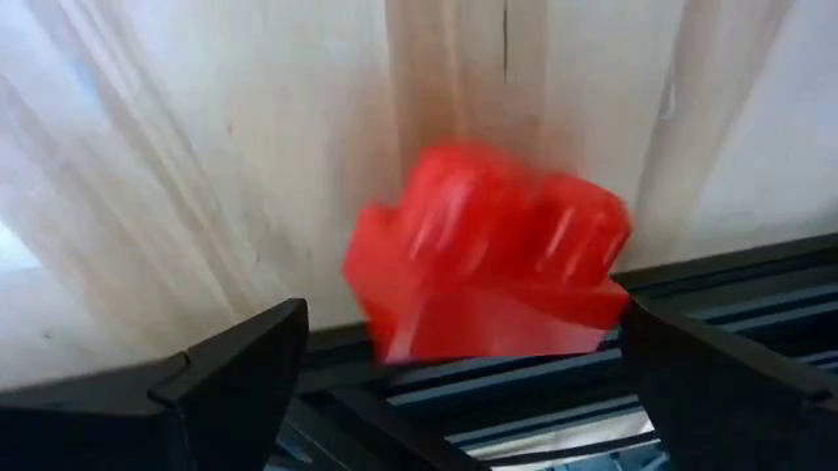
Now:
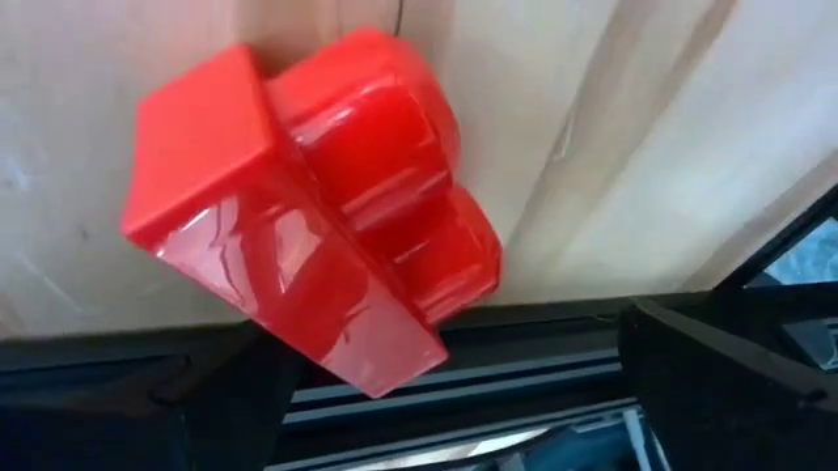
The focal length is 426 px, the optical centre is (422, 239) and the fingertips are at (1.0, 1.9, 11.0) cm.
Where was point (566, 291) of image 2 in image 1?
[706, 246]
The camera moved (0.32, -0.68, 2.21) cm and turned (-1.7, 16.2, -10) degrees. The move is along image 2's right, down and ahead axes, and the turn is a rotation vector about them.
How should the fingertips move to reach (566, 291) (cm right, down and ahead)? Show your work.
In image 1: (706, 246)
Lens distortion: small
Corrected for the turn = (706, 246) rotated by (1.7, -16.2, 10) degrees = (553, 267)
Shift in y = 267 - 291 = -24 px
Pixels from centre = 267 - 239 = 28 px
Depth = (focal length * move down - pixels from centre * move ahead) / shift = (426 * (-0.68) - 28 * 2.21) / (-24) = (-289.68 - 61.88) / (-24) = -351.56 / (-24) = 14.6 cm
Right of the camera = (x - centre x) * depth / focal length = (566 - 422) * 14.6 / 426 = 4.9 cm
Down from the camera = (y - centre y) * depth / focal length = (291 - 239) * 14.6 / 426 = 1.8 cm
From the fingertips = (right, down, depth) - fingertips = (4.9, 1.8, 14.6) - (1.0, 1.9, 11.0) = (3.9, -0.1, 3.6) cm
Between the fingers? no
